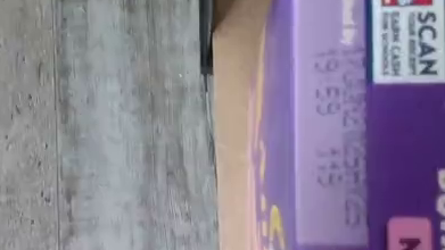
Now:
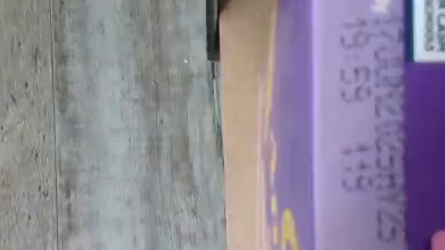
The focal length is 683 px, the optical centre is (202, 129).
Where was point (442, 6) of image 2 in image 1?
[395, 39]
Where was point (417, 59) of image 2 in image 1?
[376, 81]
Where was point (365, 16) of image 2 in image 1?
[335, 47]
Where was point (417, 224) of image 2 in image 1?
[376, 212]
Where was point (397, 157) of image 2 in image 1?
[361, 158]
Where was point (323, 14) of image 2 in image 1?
[302, 45]
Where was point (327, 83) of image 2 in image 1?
[305, 100]
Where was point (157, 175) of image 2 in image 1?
[153, 182]
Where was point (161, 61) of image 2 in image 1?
[157, 75]
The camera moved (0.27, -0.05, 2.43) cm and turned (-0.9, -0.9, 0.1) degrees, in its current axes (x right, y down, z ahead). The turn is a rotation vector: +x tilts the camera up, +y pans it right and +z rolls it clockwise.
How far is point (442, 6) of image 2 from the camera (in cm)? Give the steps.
In image 1: (395, 39)
Lens distortion: small
With the camera's turn undone = (395, 39) rotated by (0.9, 0.9, -0.1) degrees = (407, 27)
Shift in x = 407 - 442 = -35 px
Pixels from centre = 407 - 202 = 205 px
Depth = (focal length · move right - pixels from centre · move ahead) / shift = (683 · 0.27 - 205 · 2.43) / (-35) = (184.41 - 498.15) / (-35) = -313.74 / (-35) = 9.0 cm
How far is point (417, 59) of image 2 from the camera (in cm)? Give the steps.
In image 1: (376, 81)
Lens distortion: small
With the camera's turn undone = (376, 81) rotated by (0.9, 0.9, -0.1) degrees = (388, 70)
Shift in x = 388 - 417 = -29 px
Pixels from centre = 388 - 202 = 186 px
Depth = (focal length · move right - pixels from centre · move ahead) / shift = (683 · 0.27 - 186 · 2.43) / (-29) = (184.41 - 451.98) / (-29) = -267.57 / (-29) = 9.2 cm
